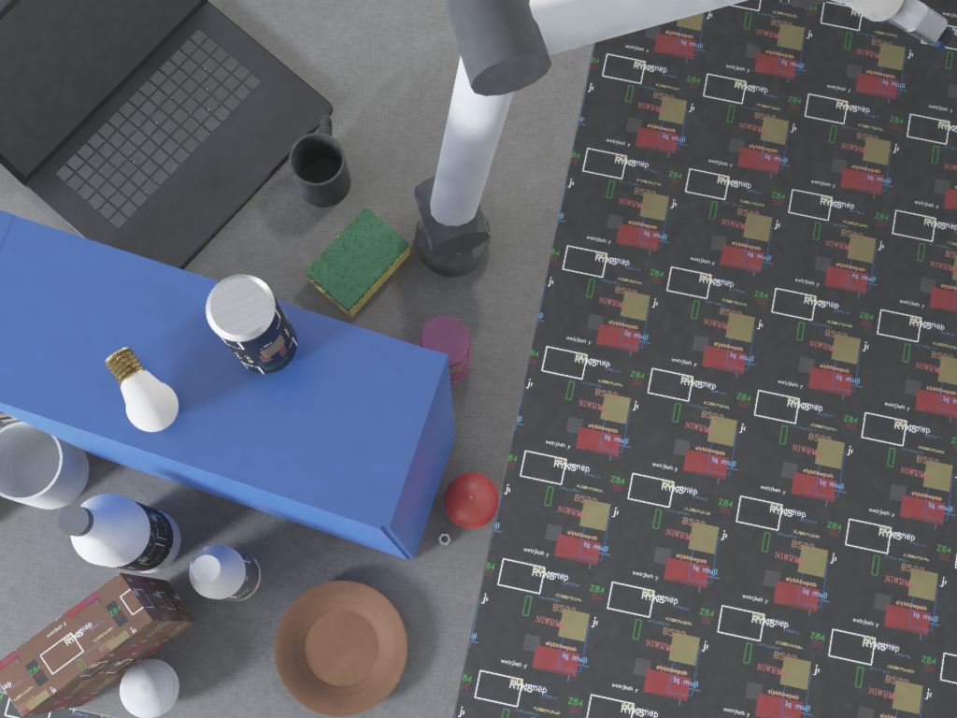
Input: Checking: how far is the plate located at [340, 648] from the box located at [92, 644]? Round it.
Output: 1 ft
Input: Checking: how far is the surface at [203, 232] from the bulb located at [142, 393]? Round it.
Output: 2 ft
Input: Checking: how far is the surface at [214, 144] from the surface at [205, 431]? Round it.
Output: 2 ft
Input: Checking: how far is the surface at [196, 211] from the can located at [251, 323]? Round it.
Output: 2 ft
